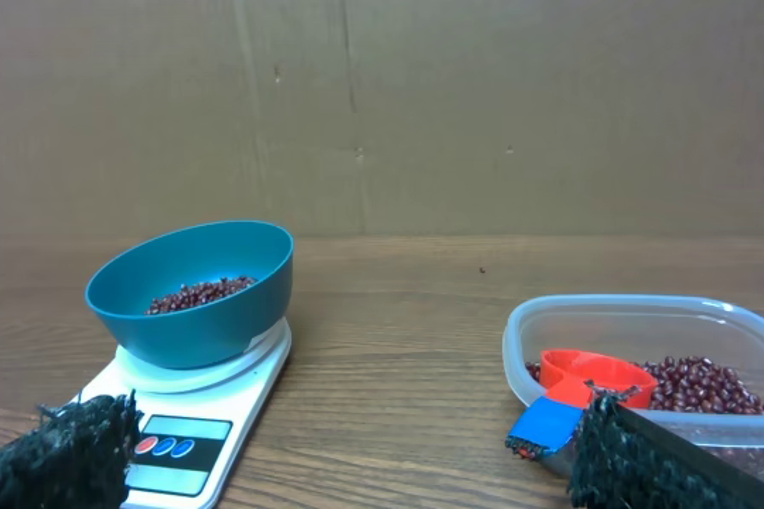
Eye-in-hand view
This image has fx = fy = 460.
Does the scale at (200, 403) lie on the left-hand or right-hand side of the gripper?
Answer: left
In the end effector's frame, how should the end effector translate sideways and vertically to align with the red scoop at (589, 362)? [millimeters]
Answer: right by 146 mm, down by 116 mm
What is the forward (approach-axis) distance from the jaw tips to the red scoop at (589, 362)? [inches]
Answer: approx. 7 in
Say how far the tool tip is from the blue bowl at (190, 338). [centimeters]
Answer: approx. 26 cm
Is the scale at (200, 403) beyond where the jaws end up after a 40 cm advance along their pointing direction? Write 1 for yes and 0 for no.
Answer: 0
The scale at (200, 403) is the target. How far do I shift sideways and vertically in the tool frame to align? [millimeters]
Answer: left by 121 mm, down by 173 mm
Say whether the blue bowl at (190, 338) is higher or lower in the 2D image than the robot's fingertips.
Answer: higher
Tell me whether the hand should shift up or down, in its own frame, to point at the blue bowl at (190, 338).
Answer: down
